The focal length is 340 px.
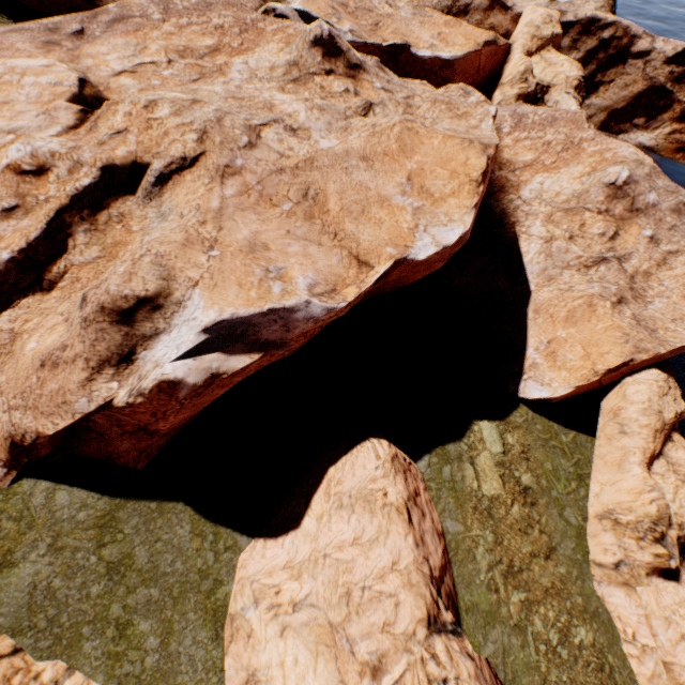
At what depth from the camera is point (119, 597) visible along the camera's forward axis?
483 inches

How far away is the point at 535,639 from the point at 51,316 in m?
25.9

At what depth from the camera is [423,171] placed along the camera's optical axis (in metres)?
20.0

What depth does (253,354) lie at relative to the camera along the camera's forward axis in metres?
13.6

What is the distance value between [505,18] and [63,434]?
68.9 meters

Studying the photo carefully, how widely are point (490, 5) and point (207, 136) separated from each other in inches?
2160

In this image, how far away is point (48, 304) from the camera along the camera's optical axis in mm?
15430

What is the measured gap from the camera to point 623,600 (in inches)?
680

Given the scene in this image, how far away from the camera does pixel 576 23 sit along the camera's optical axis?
45.8m

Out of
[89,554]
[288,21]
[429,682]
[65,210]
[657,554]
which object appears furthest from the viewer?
[288,21]

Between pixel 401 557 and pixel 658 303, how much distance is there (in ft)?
82.3

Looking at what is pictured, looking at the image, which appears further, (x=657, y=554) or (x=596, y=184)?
(x=596, y=184)

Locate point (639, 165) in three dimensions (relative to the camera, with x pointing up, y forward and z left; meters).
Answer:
(14.96, 28.92, -25.08)

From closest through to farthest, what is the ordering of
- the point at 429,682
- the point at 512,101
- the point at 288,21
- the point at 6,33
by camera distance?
the point at 429,682 → the point at 6,33 → the point at 288,21 → the point at 512,101

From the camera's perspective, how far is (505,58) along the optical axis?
4228cm

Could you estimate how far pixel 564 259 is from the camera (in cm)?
2677

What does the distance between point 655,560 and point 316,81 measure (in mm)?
38207

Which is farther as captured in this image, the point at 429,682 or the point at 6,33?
the point at 6,33

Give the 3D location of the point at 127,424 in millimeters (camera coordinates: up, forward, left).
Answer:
(-3186, 13328, 8351)

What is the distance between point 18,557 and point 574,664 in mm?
23113

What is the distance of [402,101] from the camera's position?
94.8 feet

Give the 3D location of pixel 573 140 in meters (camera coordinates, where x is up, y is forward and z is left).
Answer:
(18.58, 31.55, -21.24)
